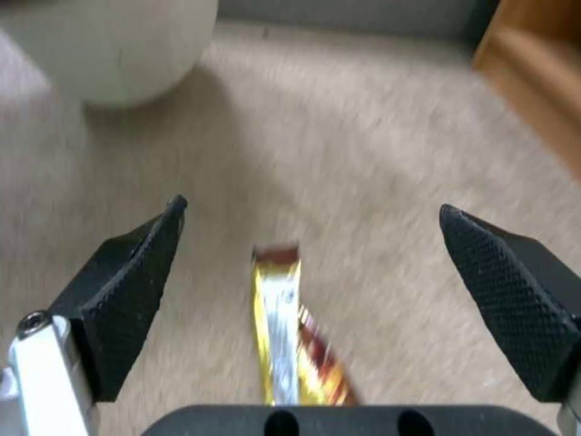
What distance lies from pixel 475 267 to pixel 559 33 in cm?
73.0

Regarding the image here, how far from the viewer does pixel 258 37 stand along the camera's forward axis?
53.6cm

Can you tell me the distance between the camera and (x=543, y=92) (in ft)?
1.58

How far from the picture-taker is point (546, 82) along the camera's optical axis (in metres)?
0.48

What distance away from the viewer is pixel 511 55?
0.53m

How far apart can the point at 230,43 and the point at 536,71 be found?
517 mm

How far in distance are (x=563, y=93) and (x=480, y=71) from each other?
16.4 centimetres

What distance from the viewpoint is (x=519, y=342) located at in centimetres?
8.2

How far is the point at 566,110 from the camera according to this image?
0.45 metres

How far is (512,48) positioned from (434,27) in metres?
0.16

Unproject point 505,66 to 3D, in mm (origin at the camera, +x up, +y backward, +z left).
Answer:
(207, -537, -393)

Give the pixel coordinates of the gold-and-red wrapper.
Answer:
[290,339]

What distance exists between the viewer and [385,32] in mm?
625

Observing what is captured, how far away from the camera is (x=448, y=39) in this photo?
65.8 cm

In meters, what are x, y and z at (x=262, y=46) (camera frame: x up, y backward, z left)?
(0.227, -0.523, 0.051)
